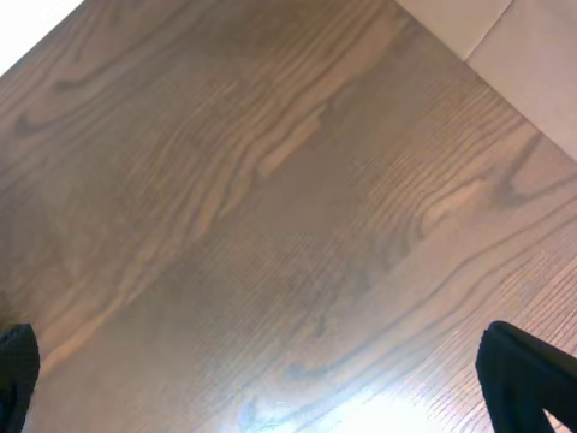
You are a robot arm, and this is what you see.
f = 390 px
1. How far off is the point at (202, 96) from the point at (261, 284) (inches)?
I get 9.7 inches.
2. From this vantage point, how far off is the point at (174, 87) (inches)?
Roughly 19.3 inches from the viewpoint.
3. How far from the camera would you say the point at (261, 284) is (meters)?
Estimated at 0.461 meters.
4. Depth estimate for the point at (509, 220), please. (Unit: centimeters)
Around 46.0 centimeters.
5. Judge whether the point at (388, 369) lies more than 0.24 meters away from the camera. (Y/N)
Y
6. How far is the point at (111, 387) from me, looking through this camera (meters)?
The depth is 0.453 meters.
